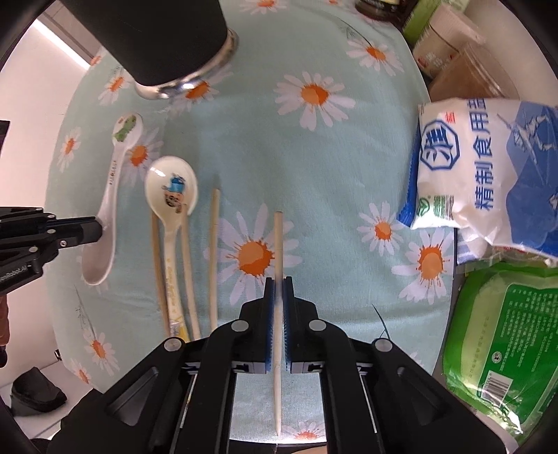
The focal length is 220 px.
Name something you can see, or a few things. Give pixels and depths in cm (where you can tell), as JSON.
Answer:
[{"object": "cream cartoon spoon", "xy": [171, 192], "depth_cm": 14.2}, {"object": "green pack", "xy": [505, 342]}, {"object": "white-and-blue salt bag", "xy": [488, 167]}, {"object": "pale chopstick", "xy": [278, 238]}]

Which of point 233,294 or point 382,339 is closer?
point 382,339

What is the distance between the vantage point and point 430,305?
0.133m

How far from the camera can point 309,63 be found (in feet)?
0.475

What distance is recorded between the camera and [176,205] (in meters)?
0.141

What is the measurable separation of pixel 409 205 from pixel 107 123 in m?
0.295

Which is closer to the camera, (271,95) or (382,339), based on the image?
(382,339)

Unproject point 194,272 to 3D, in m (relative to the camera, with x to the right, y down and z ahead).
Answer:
(-0.058, 0.029, 0.142)

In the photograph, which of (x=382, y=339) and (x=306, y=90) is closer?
(x=382, y=339)

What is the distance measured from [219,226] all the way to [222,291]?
4.5cm

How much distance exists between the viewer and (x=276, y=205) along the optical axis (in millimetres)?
142

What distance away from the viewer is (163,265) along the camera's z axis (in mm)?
143

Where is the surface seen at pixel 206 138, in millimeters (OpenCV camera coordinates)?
(-53, -71, 146)

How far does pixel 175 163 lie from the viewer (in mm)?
129

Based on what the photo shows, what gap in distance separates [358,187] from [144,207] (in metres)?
0.163

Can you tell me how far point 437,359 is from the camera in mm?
130

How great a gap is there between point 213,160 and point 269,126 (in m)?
0.048

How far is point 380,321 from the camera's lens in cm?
13.6
